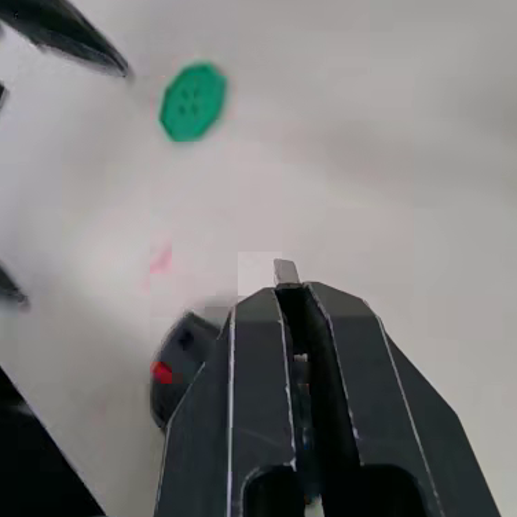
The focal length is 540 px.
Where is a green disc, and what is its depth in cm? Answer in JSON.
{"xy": [193, 101], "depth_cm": 30.9}
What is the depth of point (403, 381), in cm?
6.7
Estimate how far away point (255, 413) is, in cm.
6.2
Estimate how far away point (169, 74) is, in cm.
33.1
